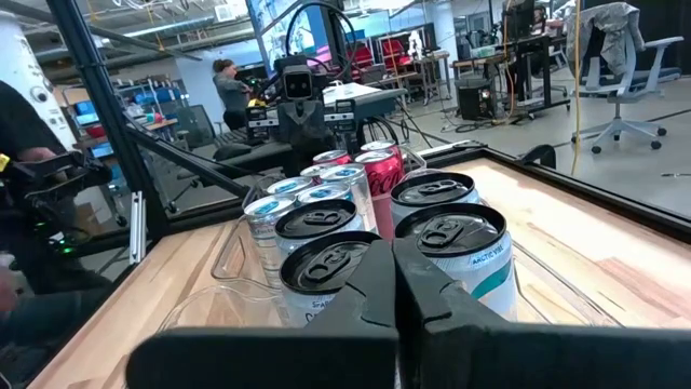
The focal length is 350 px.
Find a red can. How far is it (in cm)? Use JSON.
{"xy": [329, 156], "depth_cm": 53.6}
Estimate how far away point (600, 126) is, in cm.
335.3
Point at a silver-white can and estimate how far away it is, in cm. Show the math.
Location: (430, 189)
Endpoints: (391, 205), (473, 182)
Apparent size = sqrt((473 - 391)^2 + (205 - 182)^2) = 85 px
True size: about 5.6 cm
Distance from the camera = focal length * true size / apparent size = 350 * 5.6 / 85 = 23.1 cm
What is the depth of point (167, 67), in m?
4.463
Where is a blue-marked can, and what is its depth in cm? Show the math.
Location: (327, 216)
Endpoints: (277, 238), (355, 209)
Apparent size = sqrt((355 - 277)^2 + (238 - 209)^2) = 83 px
True size: about 5.3 cm
Distance from the camera = focal length * true size / apparent size = 350 * 5.3 / 83 = 22.3 cm
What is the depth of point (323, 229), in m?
0.208
